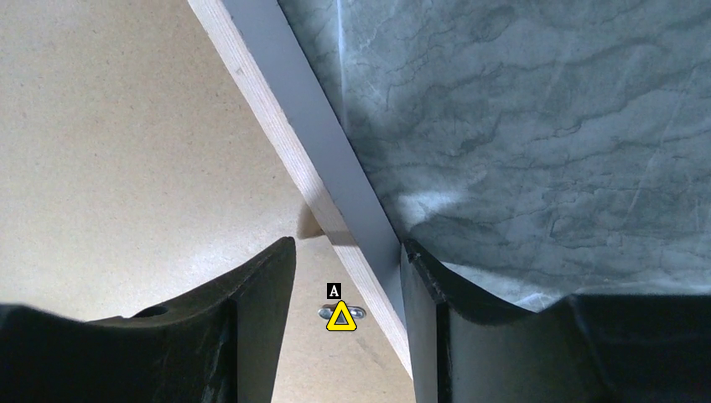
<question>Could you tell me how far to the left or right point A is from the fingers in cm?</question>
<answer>Left 0.5cm.</answer>
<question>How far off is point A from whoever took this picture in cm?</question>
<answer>19.3cm.</answer>
